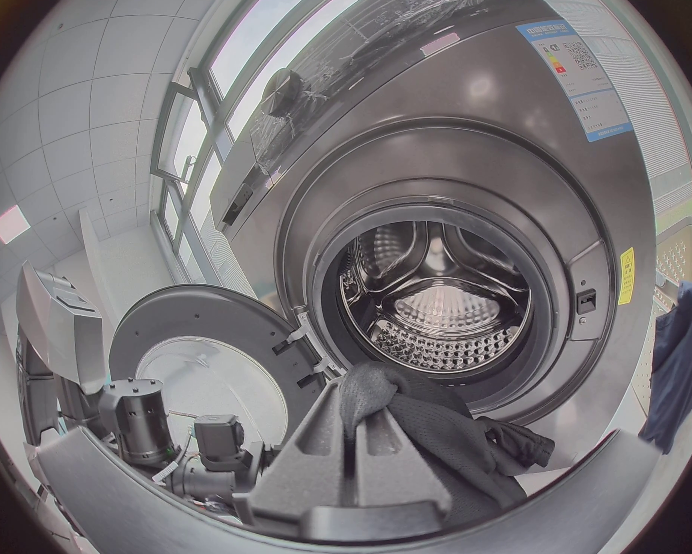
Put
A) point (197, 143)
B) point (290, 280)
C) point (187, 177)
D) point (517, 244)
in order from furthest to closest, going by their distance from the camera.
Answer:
1. point (187, 177)
2. point (197, 143)
3. point (290, 280)
4. point (517, 244)

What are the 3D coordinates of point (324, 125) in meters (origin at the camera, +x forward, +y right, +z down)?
(0.166, -0.021, -0.153)

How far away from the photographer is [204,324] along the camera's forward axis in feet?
0.869

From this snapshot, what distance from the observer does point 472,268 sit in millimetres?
408

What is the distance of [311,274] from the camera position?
27.4 cm

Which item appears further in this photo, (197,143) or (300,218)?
(197,143)

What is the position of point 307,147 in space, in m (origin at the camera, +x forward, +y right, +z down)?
(0.187, -0.042, -0.141)

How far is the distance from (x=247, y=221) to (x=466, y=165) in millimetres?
309

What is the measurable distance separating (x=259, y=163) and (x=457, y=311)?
538mm

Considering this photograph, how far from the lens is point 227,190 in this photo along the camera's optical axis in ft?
0.939

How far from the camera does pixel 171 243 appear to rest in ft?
9.262

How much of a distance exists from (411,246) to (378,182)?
1.039 ft

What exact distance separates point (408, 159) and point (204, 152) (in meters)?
2.231

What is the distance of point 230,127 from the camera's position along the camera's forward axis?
1.209 meters

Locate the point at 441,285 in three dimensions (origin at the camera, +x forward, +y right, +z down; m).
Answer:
(0.471, 0.245, 0.022)

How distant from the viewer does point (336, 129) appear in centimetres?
16.4

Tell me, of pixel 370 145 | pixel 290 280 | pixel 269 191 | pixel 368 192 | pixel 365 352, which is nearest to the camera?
pixel 370 145

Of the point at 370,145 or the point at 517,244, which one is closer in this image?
the point at 517,244

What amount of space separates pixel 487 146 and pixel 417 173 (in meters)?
0.064

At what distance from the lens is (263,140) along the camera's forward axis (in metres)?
0.203

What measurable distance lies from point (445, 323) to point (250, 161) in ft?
1.838

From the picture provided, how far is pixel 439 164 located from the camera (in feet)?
0.472

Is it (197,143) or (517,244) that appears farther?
(197,143)
